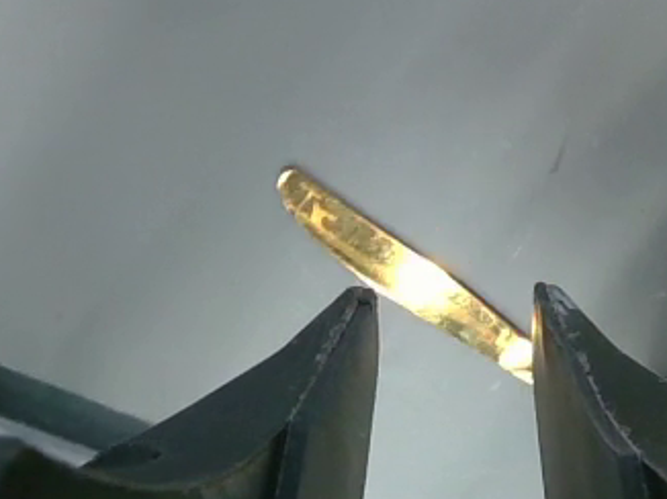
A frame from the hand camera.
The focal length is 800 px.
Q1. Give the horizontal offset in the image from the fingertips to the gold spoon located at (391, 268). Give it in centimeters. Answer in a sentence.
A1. Centering the tool tip on the gold spoon located at (391, 268) calls for a sideways translation of 2.1 cm left.

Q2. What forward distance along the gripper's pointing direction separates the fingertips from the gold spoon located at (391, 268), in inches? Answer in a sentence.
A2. In the gripper's forward direction, the gap from the tips to the gold spoon located at (391, 268) measures 3.2 in.

